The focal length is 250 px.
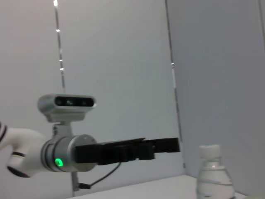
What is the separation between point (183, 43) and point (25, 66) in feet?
1.706

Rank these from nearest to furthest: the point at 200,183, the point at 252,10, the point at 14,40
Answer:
the point at 200,183
the point at 252,10
the point at 14,40

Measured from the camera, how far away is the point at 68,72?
0.818 meters

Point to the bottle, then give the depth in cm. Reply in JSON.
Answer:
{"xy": [213, 174], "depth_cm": 38.0}

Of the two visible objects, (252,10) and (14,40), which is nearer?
(252,10)

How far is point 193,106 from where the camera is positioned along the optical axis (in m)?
0.843

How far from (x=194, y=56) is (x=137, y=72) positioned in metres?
0.203

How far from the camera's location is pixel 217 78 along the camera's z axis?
28.41 inches

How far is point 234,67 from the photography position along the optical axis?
658mm

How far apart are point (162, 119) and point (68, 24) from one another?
0.457m

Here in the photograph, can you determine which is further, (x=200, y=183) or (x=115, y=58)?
(x=115, y=58)

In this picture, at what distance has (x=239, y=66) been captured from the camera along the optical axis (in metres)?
0.641

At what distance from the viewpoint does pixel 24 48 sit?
30.64 inches

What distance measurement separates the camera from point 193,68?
2.715 ft

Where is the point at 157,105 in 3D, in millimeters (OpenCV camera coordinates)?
(79, 18, 910)

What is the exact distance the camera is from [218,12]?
69.5cm

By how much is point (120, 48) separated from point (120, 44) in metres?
0.012

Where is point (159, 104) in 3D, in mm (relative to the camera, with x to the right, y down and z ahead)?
(87, 13, 913)
